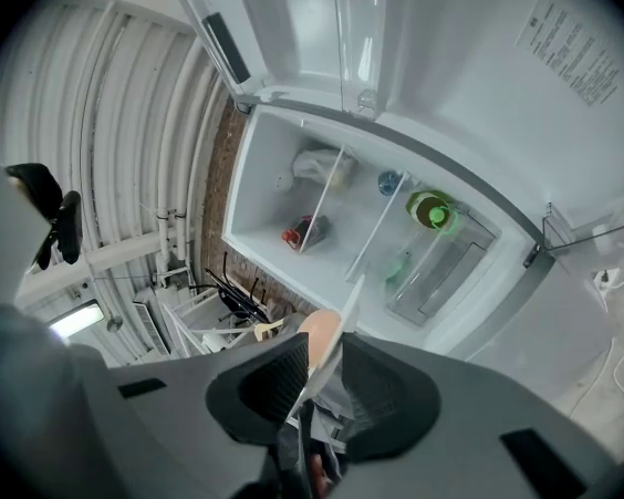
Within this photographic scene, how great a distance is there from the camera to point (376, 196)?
70.5 centimetres

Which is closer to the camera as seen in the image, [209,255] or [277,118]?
[277,118]

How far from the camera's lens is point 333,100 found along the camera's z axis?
0.220 metres

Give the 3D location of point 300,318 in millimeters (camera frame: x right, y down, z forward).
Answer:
(-54, 304, 709)

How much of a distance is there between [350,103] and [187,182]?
60.40 inches

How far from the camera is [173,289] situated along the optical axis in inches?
64.83

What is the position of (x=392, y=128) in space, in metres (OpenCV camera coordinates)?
(0.121, -0.190, 0.212)

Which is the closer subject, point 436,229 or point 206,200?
point 436,229

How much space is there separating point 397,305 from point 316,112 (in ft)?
1.857

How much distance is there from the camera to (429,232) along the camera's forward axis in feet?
1.846

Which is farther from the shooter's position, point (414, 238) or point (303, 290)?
point (414, 238)

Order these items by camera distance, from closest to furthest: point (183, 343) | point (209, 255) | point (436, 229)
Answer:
1. point (436, 229)
2. point (183, 343)
3. point (209, 255)

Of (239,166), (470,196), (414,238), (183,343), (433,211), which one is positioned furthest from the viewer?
(183,343)

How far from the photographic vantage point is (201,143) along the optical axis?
111.2cm

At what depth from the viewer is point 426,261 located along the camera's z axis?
0.425m

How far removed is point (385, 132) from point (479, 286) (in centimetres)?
42.9

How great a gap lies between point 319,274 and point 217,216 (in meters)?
1.331

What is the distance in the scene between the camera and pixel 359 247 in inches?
31.96

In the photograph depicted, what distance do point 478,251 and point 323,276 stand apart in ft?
1.579

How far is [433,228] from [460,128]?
316mm

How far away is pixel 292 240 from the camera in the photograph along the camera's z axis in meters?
0.593

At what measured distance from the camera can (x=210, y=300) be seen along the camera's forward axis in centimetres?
130.6

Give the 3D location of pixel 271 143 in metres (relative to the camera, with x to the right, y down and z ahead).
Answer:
(-0.135, -0.346, 0.493)
